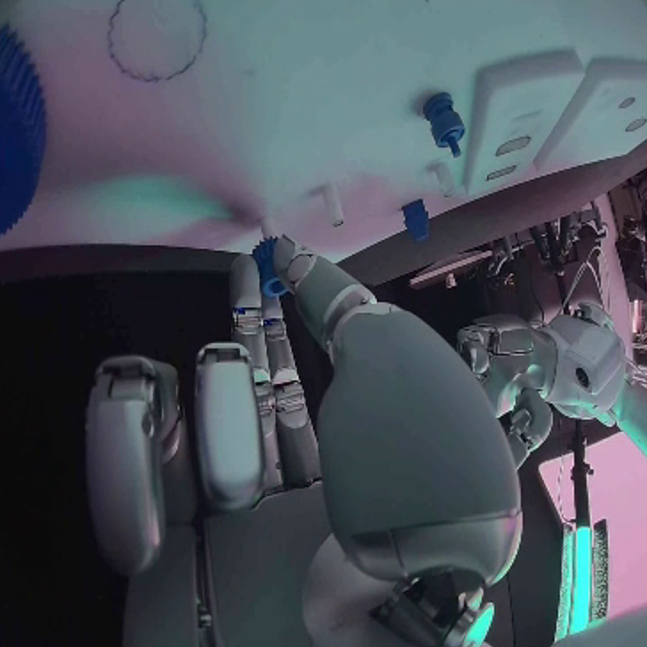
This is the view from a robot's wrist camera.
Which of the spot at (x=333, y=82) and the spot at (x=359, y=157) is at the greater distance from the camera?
The spot at (x=359, y=157) lies farther out.

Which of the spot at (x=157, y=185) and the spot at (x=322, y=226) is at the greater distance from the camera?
The spot at (x=322, y=226) lies farther out.

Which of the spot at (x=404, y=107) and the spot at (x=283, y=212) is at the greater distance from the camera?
The spot at (x=283, y=212) lies farther out.

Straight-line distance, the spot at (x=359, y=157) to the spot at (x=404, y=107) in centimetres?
Approximately 3.2 cm.

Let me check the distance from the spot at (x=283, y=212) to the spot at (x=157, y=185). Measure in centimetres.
Around 7.5 cm.

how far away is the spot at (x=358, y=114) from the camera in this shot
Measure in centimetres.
8.3 cm from the camera.

